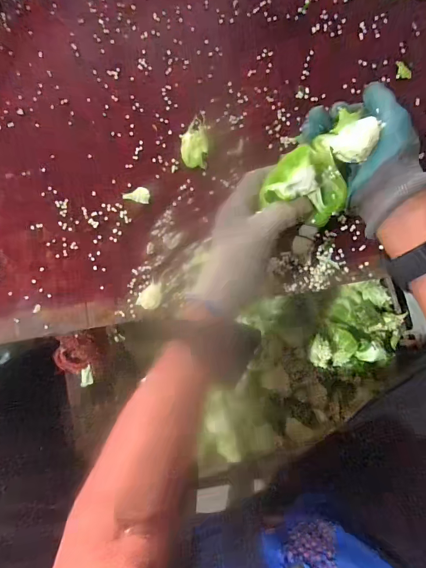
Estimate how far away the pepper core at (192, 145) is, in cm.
41.3
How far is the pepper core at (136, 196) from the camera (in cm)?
42.7
